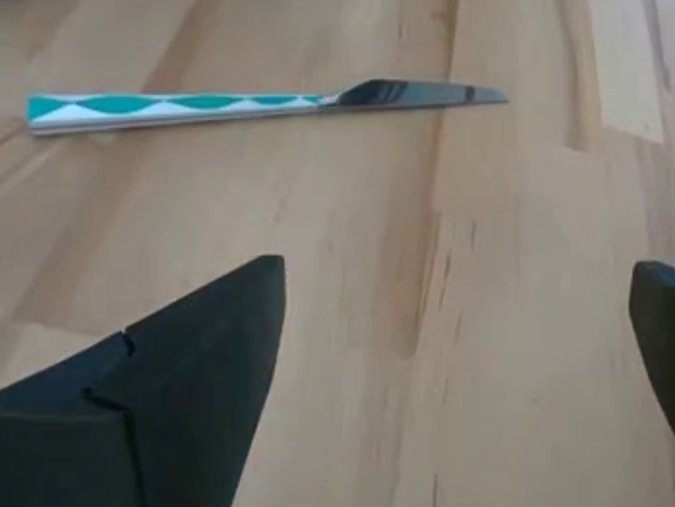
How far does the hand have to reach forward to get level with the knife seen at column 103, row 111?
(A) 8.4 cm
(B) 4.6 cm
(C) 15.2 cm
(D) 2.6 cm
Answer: C
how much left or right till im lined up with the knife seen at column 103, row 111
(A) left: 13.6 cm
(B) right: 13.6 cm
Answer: A
